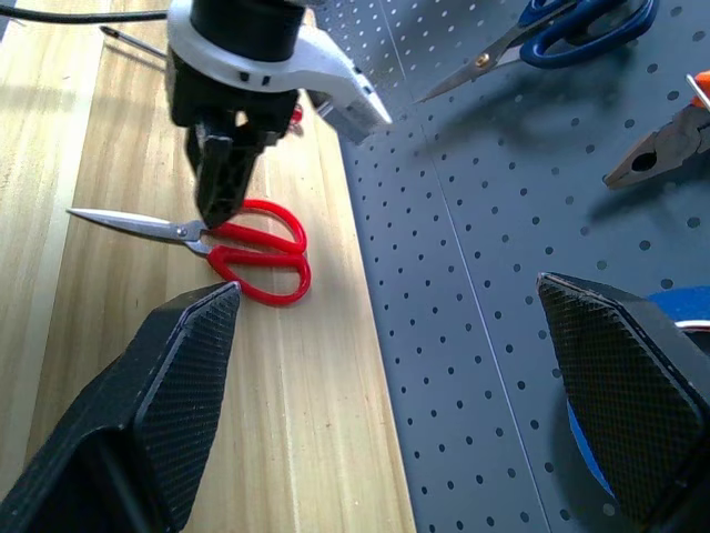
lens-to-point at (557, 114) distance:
12 inches
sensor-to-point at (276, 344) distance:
12 inches
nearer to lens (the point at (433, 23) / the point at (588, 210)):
the point at (588, 210)
